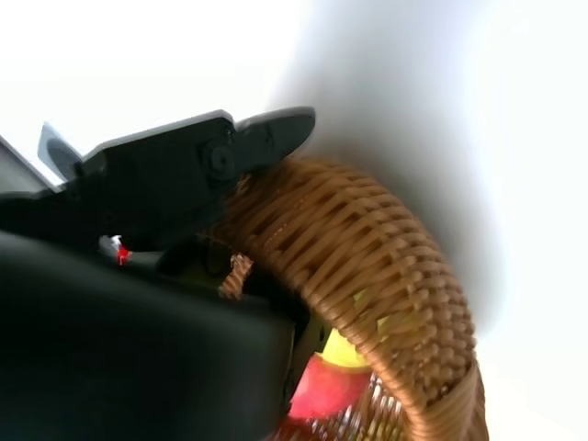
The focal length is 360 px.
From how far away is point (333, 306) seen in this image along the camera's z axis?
0.378 feet

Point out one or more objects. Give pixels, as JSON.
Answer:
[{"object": "apple", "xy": [321, 387]}, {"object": "weave", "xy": [367, 266]}]

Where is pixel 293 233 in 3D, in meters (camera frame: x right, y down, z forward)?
(-0.001, 0.004, 0.122)

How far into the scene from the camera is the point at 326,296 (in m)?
0.116

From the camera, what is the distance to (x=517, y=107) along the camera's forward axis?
12.7cm

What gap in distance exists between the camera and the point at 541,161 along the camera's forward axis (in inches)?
5.28

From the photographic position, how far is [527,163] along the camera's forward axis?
137mm

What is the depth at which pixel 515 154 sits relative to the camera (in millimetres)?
138

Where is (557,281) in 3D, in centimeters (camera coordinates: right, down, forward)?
(12.0, 2.7, 16.4)

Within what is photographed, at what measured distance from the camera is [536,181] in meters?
0.140

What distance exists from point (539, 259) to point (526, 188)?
0.128 feet

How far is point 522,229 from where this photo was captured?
15.6 cm
